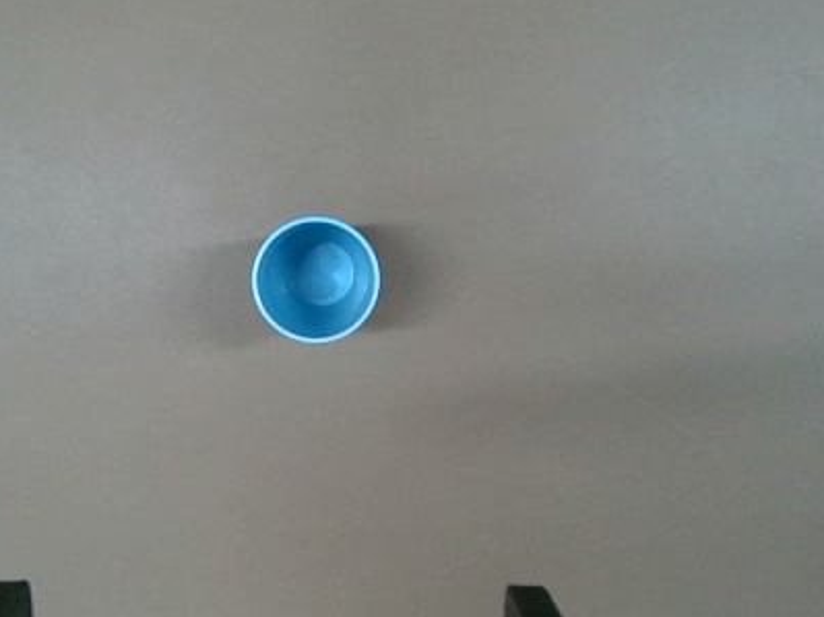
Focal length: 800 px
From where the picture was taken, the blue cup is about fifty-eight centimetres away.
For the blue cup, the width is nine centimetres.
